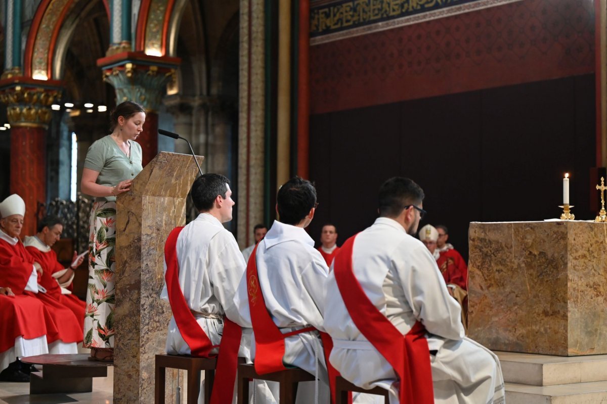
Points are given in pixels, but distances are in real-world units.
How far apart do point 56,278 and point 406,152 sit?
150 inches

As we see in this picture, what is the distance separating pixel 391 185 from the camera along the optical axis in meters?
3.23

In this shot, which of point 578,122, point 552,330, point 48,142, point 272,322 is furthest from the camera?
point 48,142

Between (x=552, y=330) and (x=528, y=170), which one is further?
(x=528, y=170)

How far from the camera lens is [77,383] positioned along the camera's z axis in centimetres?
559

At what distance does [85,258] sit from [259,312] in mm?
9683

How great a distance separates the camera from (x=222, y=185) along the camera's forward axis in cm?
415

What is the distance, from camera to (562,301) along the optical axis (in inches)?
189

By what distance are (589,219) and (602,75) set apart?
1232mm

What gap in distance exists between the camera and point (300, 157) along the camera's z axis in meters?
10.3

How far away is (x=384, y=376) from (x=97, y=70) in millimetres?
17545

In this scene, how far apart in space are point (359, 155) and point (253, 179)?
4.87ft

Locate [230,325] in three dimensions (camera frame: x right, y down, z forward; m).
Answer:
(-0.32, 0.55, 3.91)

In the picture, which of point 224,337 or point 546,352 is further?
point 546,352

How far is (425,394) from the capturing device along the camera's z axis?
3037 millimetres

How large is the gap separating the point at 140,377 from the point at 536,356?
2123mm

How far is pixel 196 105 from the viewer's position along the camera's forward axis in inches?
655

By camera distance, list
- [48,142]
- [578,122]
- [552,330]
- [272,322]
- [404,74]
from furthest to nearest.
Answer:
[48,142]
[404,74]
[578,122]
[552,330]
[272,322]

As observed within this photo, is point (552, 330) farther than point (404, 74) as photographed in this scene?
No

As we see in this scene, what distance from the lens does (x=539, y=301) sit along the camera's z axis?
4.89m

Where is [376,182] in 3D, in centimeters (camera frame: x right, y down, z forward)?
(79, -21, 963)

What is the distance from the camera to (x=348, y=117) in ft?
32.6

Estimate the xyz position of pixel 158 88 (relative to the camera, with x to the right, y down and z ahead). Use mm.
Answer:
(-2079, -1620, 12617)
